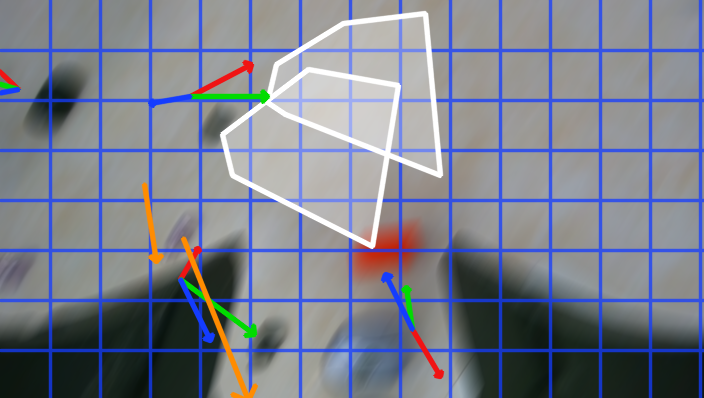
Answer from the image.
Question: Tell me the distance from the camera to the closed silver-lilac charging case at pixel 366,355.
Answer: approximately 275 millimeters

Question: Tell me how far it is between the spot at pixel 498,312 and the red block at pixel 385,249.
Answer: approximately 203 millimeters

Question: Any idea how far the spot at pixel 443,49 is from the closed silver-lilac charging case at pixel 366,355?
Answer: approximately 305 millimeters

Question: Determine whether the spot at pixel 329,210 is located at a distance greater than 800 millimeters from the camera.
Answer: nope

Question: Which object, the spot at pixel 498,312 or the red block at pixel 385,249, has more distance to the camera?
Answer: the red block at pixel 385,249

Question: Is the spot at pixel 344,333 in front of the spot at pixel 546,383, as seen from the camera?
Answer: nope

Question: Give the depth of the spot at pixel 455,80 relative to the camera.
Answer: approximately 359 millimeters

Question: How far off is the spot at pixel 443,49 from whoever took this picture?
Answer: approximately 372 millimeters

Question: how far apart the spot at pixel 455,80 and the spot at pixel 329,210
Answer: approximately 181 millimeters

